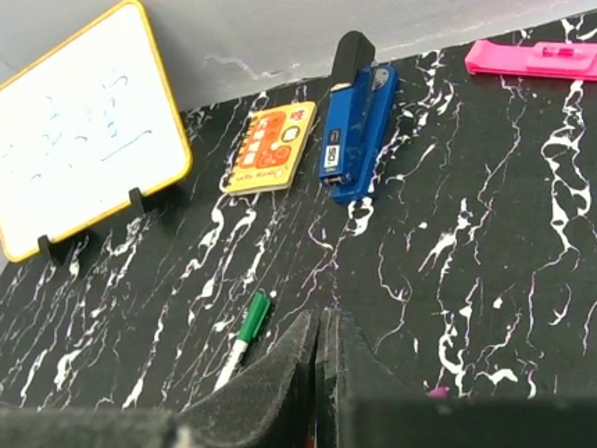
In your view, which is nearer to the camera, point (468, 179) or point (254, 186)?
point (468, 179)

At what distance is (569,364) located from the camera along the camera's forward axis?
0.285 metres

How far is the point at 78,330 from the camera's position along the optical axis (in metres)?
0.587

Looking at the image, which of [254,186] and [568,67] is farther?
[254,186]

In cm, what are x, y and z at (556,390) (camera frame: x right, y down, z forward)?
(14.1, 9.1, 28.1)

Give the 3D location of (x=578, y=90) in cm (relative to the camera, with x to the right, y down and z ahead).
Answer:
(20.4, -9.7, 38.5)

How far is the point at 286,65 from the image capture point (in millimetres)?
628

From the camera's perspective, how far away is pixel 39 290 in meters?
0.685

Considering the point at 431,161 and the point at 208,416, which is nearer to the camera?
the point at 208,416

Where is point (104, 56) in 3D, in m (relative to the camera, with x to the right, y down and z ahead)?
(-0.214, -0.186, 0.640)

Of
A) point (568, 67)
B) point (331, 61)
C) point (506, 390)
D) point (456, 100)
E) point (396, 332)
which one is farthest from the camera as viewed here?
point (331, 61)

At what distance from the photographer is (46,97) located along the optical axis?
679 mm

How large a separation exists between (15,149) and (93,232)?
0.458 feet

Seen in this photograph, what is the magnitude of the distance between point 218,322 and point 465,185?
23.3 cm

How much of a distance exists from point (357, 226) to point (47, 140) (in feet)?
1.407

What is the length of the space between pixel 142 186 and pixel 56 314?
17.6 centimetres

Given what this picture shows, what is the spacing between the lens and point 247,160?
0.560 meters

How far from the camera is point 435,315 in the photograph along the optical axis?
0.351 m

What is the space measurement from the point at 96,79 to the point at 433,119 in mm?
396

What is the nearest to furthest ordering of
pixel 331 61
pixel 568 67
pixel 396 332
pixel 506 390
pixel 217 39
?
pixel 506 390 → pixel 396 332 → pixel 568 67 → pixel 331 61 → pixel 217 39

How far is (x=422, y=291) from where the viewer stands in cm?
36.7

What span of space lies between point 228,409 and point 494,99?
1.337ft

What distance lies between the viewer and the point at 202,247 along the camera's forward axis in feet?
1.779
